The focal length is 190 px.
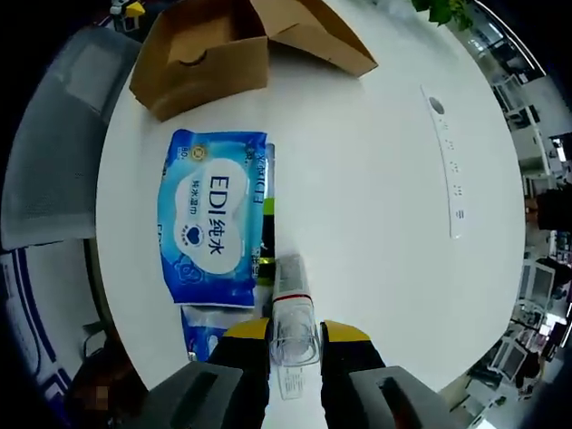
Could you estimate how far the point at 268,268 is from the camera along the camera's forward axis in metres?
0.204

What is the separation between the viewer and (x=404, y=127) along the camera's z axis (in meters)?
0.230

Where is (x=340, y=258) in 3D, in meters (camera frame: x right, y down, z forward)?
(0.063, 0.051, 0.212)

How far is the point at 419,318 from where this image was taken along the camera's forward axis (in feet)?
0.713

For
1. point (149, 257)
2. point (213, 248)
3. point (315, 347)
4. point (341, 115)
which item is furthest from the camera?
point (341, 115)

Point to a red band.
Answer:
[293, 296]

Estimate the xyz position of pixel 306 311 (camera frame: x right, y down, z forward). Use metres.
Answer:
(0.013, 0.060, 0.108)

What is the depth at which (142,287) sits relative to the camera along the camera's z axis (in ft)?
0.626

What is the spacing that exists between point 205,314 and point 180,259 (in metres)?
0.060

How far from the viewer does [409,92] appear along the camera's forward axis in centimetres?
23.8

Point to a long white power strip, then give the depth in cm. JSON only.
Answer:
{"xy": [449, 161], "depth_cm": 23.6}

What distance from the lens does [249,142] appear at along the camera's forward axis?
174 mm

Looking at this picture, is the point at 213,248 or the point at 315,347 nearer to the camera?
the point at 315,347

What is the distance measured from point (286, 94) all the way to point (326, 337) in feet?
0.857

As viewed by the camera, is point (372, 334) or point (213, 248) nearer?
point (213, 248)

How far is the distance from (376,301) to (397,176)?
170mm

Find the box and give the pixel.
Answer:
(222,53)

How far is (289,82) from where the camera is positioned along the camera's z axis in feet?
0.725

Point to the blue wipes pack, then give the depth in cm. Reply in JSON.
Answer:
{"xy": [211, 225], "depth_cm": 17.1}

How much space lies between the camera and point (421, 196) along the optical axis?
0.226m

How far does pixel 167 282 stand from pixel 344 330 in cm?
18.1
